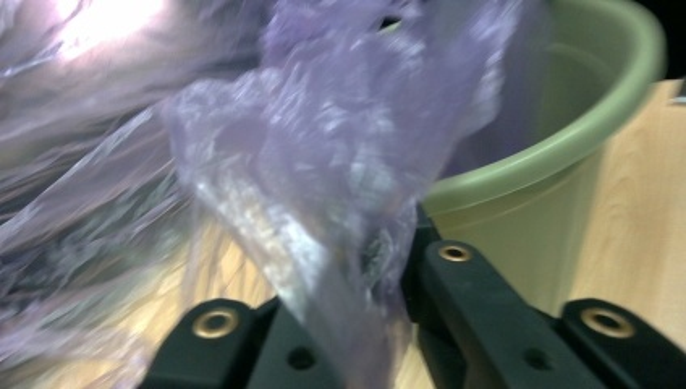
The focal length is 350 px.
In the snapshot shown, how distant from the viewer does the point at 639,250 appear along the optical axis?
28.2 centimetres

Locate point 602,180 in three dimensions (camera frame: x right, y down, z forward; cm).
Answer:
(25.8, -1.4, 34.6)

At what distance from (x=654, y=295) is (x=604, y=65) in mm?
182

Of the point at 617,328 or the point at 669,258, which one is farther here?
the point at 669,258

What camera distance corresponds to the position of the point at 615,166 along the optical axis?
1.148 feet

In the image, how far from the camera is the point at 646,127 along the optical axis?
36.6cm

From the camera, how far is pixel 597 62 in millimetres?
193

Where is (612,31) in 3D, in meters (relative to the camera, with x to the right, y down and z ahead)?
(0.136, -0.083, 0.176)

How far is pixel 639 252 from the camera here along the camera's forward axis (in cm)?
28.2

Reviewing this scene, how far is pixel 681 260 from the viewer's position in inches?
10.45

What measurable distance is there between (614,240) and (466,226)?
0.245 m

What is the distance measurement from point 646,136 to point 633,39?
10.67 inches

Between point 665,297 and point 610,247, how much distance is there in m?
0.052

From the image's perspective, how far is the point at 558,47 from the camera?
0.219 meters

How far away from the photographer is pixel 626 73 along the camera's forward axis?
142 millimetres

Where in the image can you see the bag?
(324,162)

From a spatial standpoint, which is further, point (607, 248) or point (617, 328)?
point (607, 248)

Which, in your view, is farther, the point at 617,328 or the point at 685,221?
the point at 685,221
